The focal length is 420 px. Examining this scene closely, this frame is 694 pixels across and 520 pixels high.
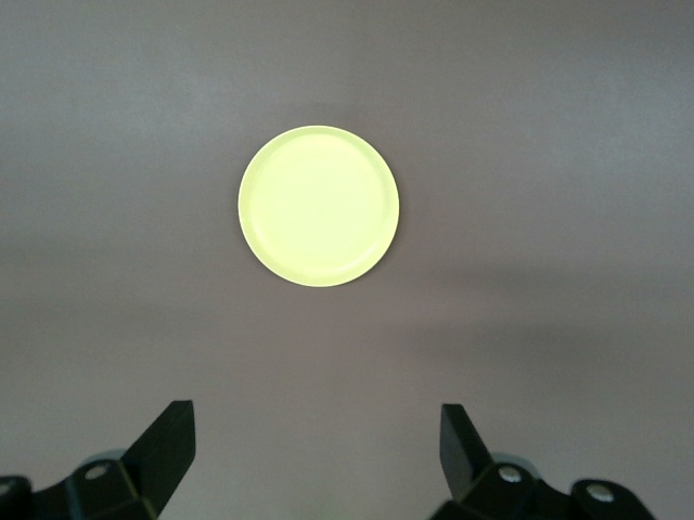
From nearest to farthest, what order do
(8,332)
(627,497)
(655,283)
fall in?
(627,497)
(655,283)
(8,332)

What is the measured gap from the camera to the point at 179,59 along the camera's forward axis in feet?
1.553

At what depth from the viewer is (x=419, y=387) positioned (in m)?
0.542

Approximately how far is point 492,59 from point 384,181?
0.181m

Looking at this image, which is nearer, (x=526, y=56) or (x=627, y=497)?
(x=627, y=497)

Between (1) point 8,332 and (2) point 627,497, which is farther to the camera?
(1) point 8,332

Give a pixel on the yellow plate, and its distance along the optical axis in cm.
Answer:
(319, 206), 49.8 cm

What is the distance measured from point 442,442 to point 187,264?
0.447 metres

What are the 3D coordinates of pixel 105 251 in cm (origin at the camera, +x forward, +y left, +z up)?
(51.9, 30.4, 1.2)

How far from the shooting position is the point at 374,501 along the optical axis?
0.577m

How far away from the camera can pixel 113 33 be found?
0.470 metres

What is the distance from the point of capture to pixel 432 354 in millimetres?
534

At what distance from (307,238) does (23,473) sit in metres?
0.524

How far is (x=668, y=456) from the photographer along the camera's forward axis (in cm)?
55.0

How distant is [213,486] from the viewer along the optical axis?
1.903 ft

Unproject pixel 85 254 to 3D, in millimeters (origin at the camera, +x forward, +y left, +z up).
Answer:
(520, 331, 10)

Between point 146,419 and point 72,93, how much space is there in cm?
42.0

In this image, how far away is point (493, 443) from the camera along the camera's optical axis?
1.819 feet
